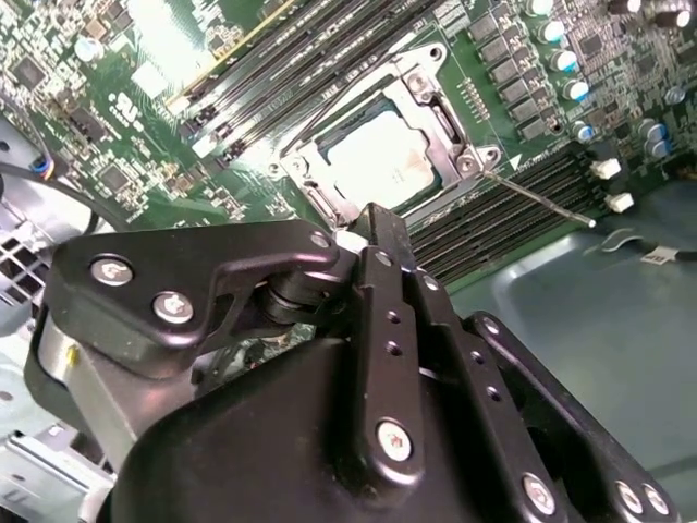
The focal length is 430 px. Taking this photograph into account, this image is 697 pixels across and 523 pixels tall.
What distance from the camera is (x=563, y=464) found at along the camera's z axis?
0.095 m

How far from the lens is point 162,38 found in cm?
19.4

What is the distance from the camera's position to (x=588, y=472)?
0.285 ft

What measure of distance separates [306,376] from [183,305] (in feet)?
0.083

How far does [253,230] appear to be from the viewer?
104mm

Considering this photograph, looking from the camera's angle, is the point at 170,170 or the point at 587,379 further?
the point at 170,170

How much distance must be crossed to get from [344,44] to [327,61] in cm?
1.1

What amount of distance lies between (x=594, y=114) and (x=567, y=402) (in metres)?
0.154

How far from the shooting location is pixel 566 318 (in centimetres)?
20.0

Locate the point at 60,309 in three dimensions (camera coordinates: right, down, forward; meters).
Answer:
(-0.047, 0.008, 0.070)

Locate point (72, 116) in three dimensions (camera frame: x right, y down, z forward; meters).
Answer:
(-0.137, -0.071, 0.213)

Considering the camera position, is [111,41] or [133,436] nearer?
[133,436]

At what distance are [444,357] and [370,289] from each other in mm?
23

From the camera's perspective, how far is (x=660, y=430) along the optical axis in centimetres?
14.4

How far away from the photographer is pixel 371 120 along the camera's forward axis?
0.201 meters

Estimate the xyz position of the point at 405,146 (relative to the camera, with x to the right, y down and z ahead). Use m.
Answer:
(0.028, -0.053, 0.207)

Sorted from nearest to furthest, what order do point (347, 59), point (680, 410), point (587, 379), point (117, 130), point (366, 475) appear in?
1. point (366, 475)
2. point (680, 410)
3. point (587, 379)
4. point (347, 59)
5. point (117, 130)

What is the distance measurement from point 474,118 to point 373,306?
0.478 ft

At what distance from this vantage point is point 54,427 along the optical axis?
222 millimetres

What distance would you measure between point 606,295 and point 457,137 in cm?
10.1

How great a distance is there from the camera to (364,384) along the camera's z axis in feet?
0.238

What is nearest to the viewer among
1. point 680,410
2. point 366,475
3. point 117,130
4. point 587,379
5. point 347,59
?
point 366,475
